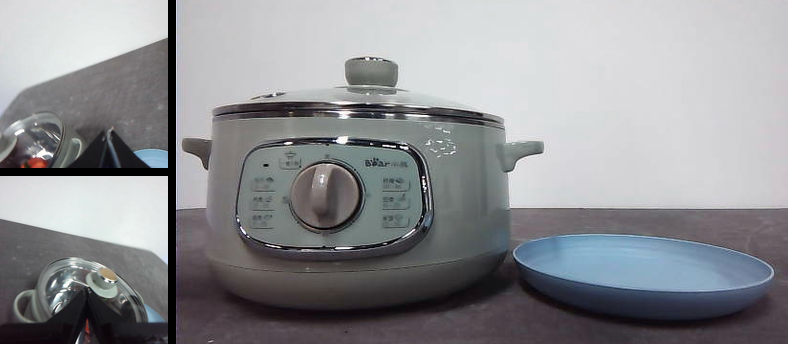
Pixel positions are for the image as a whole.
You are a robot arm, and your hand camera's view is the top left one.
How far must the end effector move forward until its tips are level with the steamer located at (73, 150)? Around 20.7 cm to go.
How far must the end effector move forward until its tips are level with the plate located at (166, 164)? Around 20.1 cm to go.
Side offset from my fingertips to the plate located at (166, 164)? 10.5 cm to the right, roughly.
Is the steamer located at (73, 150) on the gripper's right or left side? Hmm, left.
